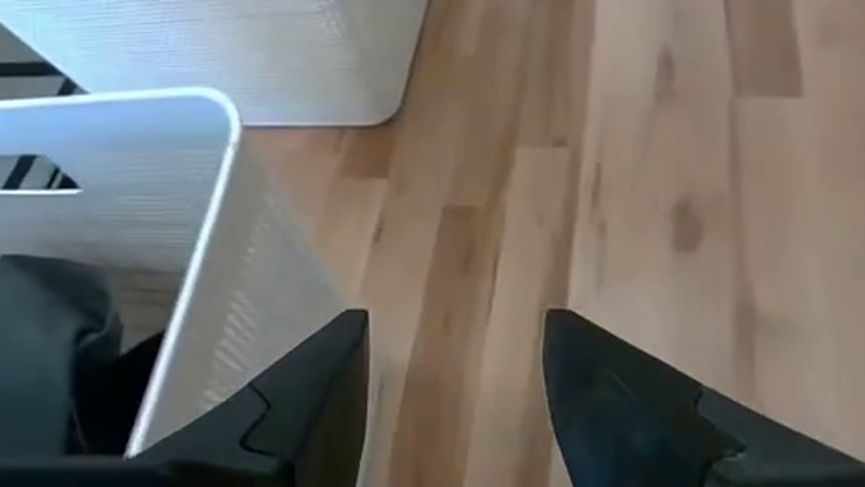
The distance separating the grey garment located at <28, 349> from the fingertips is 8.3 in.
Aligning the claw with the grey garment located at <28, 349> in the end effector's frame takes 6.5 in left and 2.8 in down.
